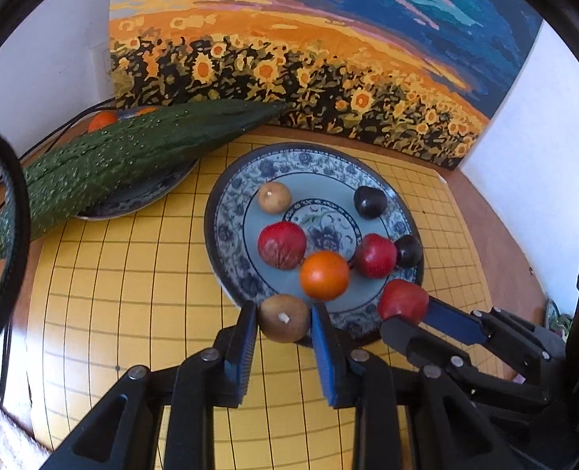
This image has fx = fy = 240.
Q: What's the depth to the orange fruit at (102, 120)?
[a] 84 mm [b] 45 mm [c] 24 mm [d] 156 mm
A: [d]
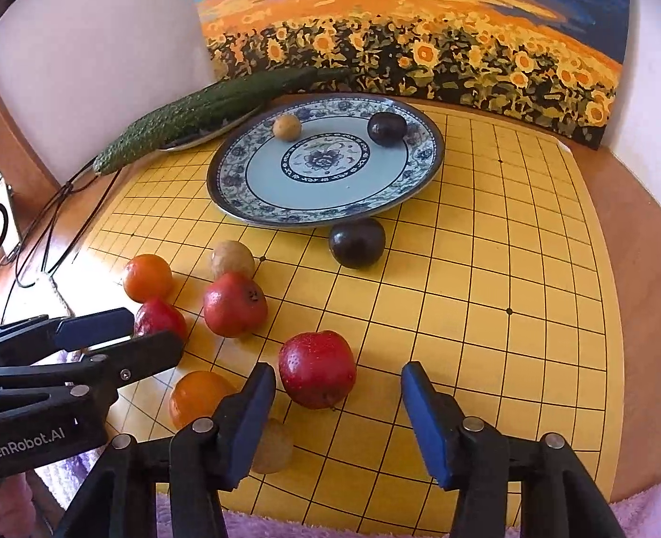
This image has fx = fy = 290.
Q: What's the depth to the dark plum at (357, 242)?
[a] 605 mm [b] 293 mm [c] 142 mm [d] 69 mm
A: [c]
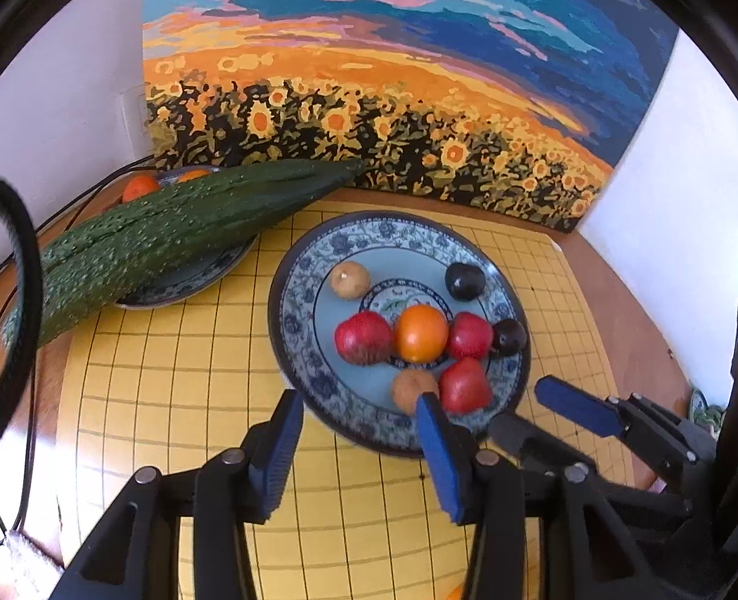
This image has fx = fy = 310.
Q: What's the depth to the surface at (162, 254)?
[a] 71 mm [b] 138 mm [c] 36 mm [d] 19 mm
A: [b]
